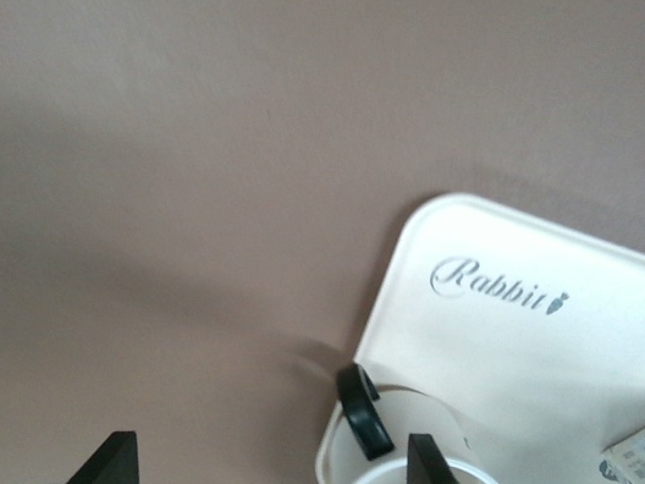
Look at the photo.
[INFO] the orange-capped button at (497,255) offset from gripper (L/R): no orange-capped button in view
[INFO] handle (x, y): (362,410)
